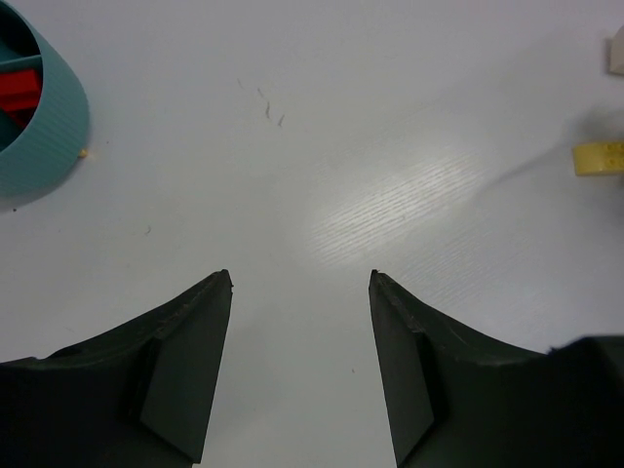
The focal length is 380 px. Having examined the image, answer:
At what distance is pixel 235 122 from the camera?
1.268 feet

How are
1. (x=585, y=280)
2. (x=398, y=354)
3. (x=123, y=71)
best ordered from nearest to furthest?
(x=398, y=354)
(x=123, y=71)
(x=585, y=280)

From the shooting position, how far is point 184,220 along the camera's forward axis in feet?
1.215

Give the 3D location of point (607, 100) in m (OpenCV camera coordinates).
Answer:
(0.336, -0.153, 0.435)

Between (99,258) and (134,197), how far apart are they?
6.6cm

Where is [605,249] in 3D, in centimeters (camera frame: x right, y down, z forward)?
(31.8, 1.6, 41.4)

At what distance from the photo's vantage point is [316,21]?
40.8cm

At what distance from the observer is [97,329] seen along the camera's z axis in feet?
1.153

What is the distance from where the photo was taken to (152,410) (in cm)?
8.0

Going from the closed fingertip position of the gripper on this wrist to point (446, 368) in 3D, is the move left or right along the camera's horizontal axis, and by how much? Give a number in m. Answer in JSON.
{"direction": "right", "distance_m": 0.029}

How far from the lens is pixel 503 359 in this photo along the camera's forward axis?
0.211 feet

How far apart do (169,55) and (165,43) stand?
0.013 metres

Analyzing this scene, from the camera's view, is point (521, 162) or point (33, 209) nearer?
point (33, 209)

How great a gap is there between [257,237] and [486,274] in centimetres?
23.8

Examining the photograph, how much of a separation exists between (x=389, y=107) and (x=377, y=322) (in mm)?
321

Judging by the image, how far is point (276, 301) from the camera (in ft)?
1.217

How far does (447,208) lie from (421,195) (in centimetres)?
3.0

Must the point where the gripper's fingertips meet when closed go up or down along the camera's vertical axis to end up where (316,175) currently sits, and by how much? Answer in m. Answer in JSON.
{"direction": "up", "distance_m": 0.078}

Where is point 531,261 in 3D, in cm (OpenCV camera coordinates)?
(23.0, 2.9, 40.3)

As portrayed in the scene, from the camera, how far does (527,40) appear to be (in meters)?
0.432

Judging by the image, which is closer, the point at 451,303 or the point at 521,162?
the point at 451,303

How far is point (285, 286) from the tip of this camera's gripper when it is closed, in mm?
228

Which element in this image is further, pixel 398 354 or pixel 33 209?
pixel 33 209

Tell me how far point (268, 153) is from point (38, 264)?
0.787 ft

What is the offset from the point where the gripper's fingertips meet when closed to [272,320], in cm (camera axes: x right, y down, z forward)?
(-3.5, 6.4, 21.9)

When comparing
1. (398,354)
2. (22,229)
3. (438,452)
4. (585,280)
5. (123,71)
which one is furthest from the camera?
(585,280)

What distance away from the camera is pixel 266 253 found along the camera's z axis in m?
0.375
